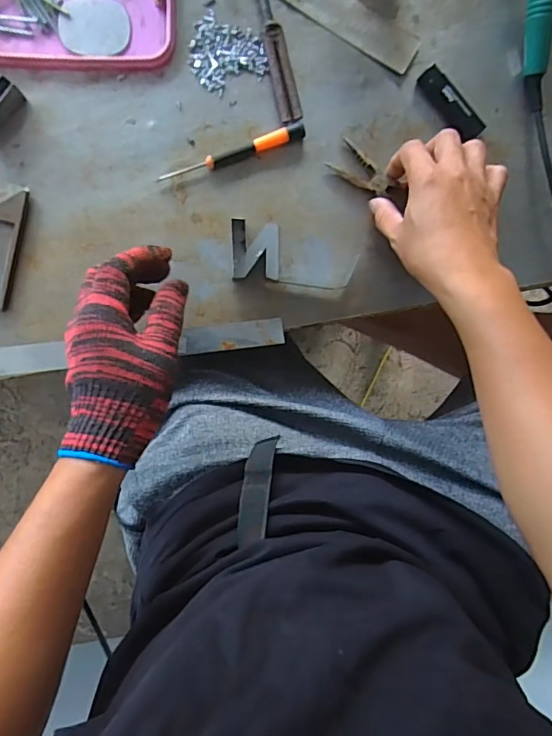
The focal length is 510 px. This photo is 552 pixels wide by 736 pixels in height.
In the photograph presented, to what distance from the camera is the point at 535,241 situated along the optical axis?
52.3cm

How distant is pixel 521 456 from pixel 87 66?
0.488 m

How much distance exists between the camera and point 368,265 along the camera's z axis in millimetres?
506

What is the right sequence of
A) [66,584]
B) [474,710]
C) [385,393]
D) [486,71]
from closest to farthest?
[474,710] → [66,584] → [486,71] → [385,393]

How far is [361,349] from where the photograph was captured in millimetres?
1289

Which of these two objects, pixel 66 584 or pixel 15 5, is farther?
pixel 15 5

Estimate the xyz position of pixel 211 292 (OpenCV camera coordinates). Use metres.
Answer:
(-0.062, -0.073, 0.488)

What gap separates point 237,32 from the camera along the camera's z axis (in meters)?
0.464

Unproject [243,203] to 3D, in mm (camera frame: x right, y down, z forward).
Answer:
(-31, -157, 480)

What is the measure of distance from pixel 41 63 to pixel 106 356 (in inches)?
12.10

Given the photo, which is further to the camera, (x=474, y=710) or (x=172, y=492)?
(x=172, y=492)

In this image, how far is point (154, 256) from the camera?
14.94 inches

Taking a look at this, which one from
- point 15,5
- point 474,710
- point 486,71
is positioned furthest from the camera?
point 486,71

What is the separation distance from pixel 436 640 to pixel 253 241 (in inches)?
13.98

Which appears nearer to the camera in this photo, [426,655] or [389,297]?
[426,655]

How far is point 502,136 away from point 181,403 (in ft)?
1.360

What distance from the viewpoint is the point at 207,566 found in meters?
0.399

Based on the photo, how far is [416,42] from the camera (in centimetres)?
47.9

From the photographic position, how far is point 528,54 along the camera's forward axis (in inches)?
18.78

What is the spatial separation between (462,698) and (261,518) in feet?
0.614

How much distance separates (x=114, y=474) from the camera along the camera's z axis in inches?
13.49

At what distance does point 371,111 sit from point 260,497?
1.231ft

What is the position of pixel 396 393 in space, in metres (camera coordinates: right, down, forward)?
(0.313, 0.065, 1.316)
